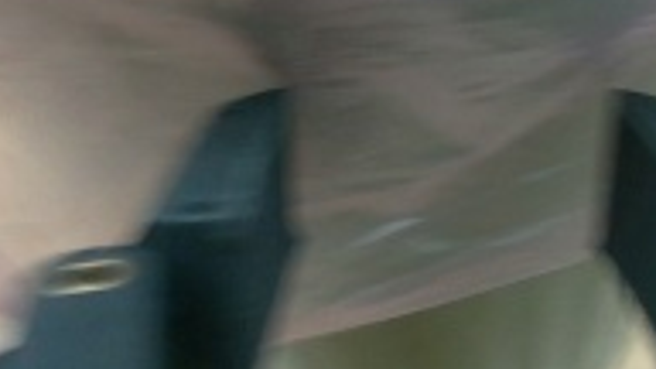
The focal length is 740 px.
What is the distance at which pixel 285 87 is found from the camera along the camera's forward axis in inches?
3.86

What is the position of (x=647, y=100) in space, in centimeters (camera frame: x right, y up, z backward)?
(4.3, 1.1, -9.6)

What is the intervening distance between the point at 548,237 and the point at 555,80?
4.7cm

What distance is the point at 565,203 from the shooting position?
12.9 cm

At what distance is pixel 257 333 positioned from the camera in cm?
8.5

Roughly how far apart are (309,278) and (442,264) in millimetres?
25

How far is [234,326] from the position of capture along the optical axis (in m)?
0.080

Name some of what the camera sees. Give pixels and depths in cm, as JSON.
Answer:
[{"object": "bag", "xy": [418, 175], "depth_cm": 11.1}]

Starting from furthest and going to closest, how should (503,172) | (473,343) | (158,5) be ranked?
(473,343), (503,172), (158,5)

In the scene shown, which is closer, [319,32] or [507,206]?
[319,32]

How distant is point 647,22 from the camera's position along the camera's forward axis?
9.4 centimetres

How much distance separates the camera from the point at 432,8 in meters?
0.087

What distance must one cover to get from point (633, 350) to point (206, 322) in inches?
7.59

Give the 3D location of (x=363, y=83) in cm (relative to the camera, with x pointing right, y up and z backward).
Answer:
(0.5, 1.3, -9.7)

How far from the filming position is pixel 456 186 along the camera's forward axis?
0.380 feet

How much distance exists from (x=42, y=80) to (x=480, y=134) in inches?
2.33

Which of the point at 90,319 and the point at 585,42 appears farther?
the point at 585,42

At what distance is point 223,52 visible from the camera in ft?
0.309
